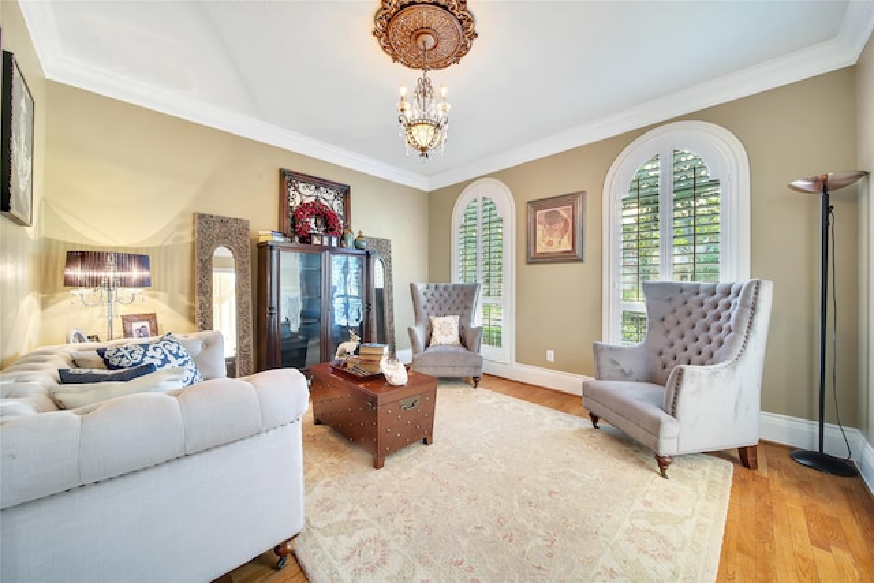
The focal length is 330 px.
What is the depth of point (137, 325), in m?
2.725
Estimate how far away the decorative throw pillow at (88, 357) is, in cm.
162.1
